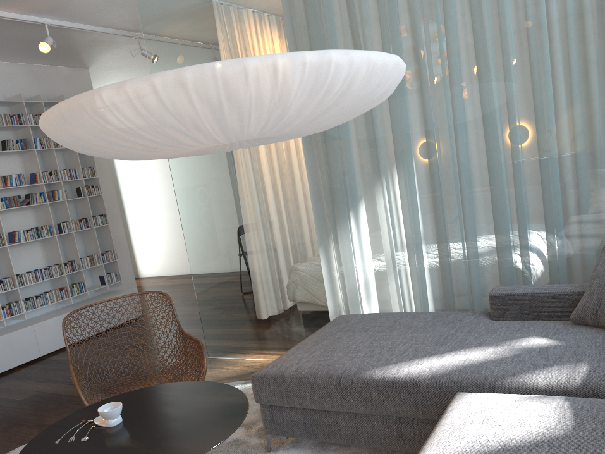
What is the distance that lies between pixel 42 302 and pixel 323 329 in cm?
344

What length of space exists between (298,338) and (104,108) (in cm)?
244

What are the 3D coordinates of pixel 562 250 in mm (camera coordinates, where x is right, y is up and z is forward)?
(1341, -120, 2897)

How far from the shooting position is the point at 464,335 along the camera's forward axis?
2.54 metres

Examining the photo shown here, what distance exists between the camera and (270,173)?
146 inches

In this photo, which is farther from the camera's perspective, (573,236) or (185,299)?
(185,299)

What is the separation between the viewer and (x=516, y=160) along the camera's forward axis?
116 inches

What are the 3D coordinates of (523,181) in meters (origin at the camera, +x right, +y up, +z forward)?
(1.15, 0.24, 2.94)

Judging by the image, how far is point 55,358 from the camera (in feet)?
16.4

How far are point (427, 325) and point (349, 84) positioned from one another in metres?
1.39

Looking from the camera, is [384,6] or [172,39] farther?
[172,39]

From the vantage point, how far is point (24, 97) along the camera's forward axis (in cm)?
563

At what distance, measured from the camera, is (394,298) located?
3412 millimetres

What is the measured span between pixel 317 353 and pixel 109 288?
426 centimetres

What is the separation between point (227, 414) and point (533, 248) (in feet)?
6.13

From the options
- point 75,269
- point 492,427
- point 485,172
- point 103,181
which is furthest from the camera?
point 103,181

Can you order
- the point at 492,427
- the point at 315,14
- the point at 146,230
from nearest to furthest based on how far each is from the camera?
the point at 492,427
the point at 315,14
the point at 146,230

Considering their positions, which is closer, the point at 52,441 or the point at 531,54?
the point at 52,441

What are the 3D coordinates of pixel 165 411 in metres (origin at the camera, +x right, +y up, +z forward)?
(-0.54, -0.72, 2.13)

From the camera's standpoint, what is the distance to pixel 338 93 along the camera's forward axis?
6.21ft

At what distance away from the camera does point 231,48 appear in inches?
146

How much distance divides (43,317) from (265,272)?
9.07 ft

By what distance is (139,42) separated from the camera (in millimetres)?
5319
